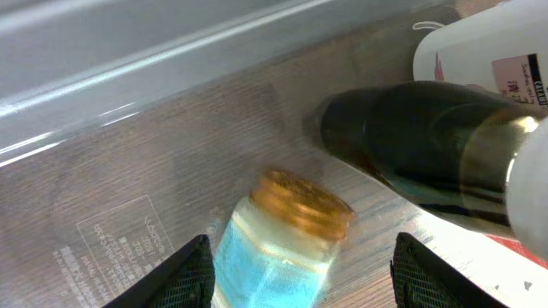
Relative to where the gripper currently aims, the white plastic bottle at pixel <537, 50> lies 2.5 inches right and 2.2 inches up.
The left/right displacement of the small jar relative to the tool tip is 0.3 inches left.
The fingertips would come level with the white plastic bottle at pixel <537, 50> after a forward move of 0.7 inches.
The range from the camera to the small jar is 4.9 inches.
